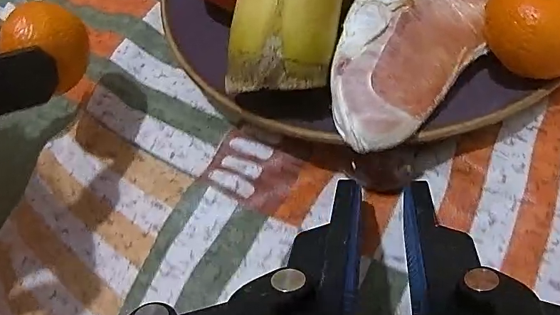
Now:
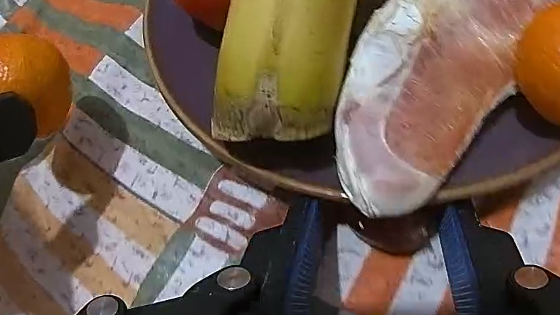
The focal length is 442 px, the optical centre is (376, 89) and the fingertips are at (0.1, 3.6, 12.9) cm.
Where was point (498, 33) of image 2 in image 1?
[470, 2]
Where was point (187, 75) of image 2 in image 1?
[201, 50]
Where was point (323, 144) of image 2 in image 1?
[321, 97]
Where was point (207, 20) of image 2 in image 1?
[218, 2]
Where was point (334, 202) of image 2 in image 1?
[330, 144]
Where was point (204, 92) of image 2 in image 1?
[218, 60]
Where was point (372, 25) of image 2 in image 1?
out of view
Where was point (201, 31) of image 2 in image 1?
[213, 12]
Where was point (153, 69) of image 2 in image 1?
[171, 45]
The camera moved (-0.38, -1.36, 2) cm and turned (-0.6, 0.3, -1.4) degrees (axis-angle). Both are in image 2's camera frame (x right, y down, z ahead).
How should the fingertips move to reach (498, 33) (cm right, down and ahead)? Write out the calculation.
Match in image 1: (470, 2)
Lens distortion: small
Without the rotation = (470, 2) rotated by (0.6, -0.3, 1.4) degrees = (470, 0)
Disparity in y = 0 - 33 = -33 px
Pixels from centre = 0 - 89 = -89 px
Depth = (focal length * move down - pixels from centre * move ahead) / disparity = (442 * (-1.36) - (-89) * 2) / (-33) = (-601.12 - (-178)) / (-33) = -423.12 / (-33) = 12.8 cm
Right of the camera = (x - centre x) * depth / focal length = (498 - 376) * 12.8 / 442 = 3.5 cm
Down from the camera = (y - centre y) * depth / focal length = (33 - 89) * 12.8 / 442 = -1.6 cm
From the fingertips = (right, down, depth) - fingertips = (3.5, -1.6, 12.8) - (0.1, 3.6, 12.9) = (3.4, -5.2, -0.1) cm
Between the fingers? no
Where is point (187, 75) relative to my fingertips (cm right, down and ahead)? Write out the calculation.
Match in image 1: (201, 50)
Lens distortion: too large to triangulate
Depth by eye: about 13.2 cm
Right of the camera: about -6.1 cm
Down from the camera: about -0.5 cm
From the fingertips = (right, down, depth) - fingertips = (-6.1, -0.5, 13.2) - (0.1, 3.6, 12.9) = (-6.2, -4.1, 0.3) cm
Between the fingers? no
